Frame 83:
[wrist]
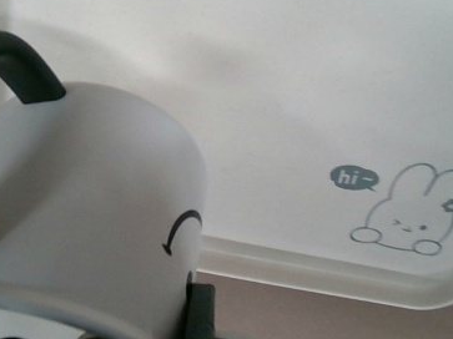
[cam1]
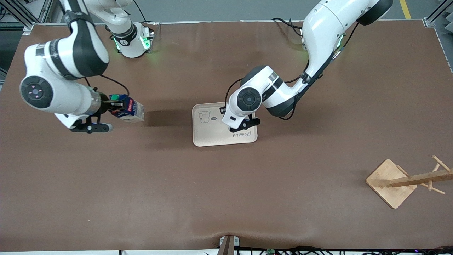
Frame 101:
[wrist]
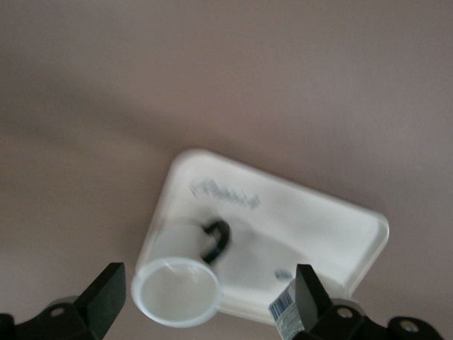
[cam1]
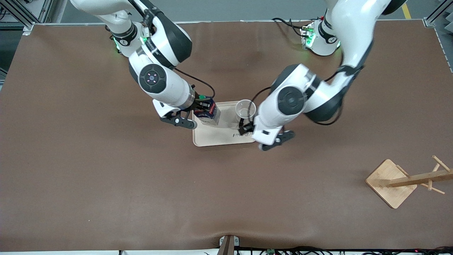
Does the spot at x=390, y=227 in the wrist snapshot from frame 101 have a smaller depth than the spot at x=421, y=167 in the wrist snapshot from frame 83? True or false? False
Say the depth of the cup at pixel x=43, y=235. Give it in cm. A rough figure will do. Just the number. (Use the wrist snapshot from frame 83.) 12
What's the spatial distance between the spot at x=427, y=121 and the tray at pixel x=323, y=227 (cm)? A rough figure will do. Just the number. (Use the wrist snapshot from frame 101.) 18
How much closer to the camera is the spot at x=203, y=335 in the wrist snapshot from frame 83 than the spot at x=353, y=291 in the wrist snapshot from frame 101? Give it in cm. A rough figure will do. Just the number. 31
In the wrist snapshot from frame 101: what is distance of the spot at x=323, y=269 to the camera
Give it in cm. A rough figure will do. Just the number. 42
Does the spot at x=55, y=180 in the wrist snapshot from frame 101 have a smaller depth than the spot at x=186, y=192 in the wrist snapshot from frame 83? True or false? False
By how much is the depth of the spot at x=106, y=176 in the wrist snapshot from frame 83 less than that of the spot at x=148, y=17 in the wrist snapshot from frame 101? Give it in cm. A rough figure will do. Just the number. 15
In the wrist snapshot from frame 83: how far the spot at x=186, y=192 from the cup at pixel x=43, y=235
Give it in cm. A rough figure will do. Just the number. 6
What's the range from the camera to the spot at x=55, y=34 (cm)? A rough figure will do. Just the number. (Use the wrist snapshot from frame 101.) 30
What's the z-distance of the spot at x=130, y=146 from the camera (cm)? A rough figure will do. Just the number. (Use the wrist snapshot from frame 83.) 15
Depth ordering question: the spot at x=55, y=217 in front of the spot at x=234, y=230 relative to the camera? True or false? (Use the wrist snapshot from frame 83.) True
